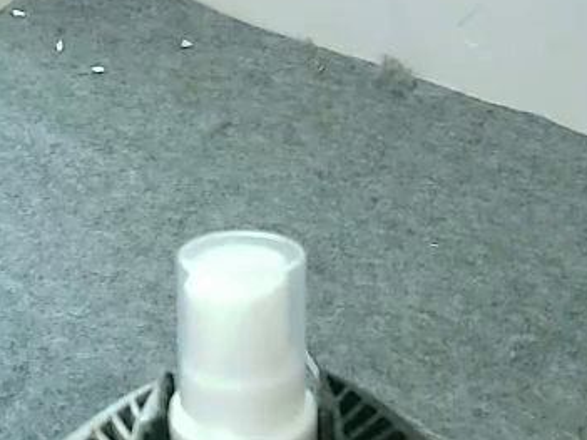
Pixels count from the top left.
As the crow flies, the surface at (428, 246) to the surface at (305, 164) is 0.096 m.
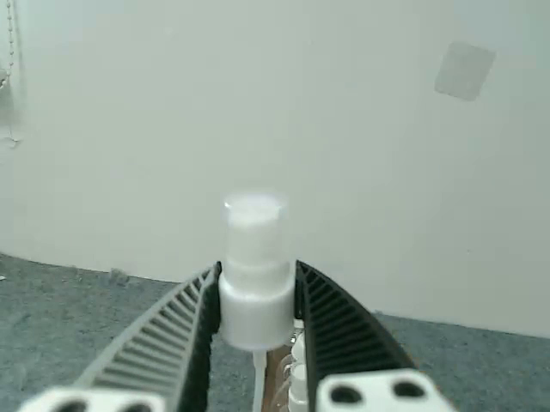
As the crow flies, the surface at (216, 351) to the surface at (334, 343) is 0.422 m.
